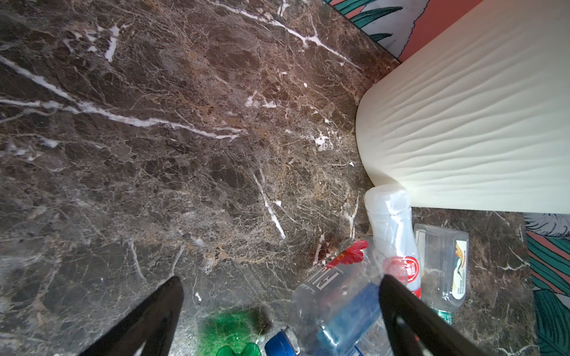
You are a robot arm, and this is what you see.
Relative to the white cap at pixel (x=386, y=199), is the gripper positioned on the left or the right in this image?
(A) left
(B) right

(A)

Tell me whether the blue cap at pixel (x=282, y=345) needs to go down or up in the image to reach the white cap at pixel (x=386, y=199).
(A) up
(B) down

(A)

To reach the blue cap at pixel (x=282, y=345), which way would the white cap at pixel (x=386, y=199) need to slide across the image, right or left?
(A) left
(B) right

(A)

